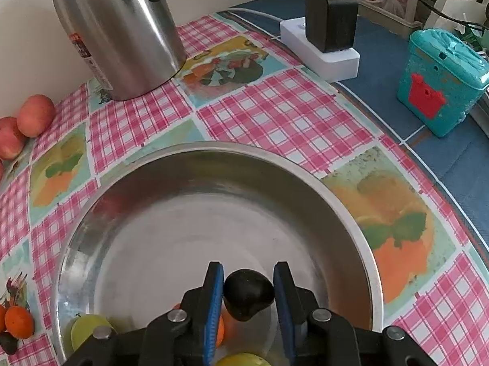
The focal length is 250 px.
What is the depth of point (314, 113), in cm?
21.1
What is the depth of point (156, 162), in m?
0.176
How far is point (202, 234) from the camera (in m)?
0.180
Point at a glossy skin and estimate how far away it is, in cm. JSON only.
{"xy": [248, 294], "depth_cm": 11.1}
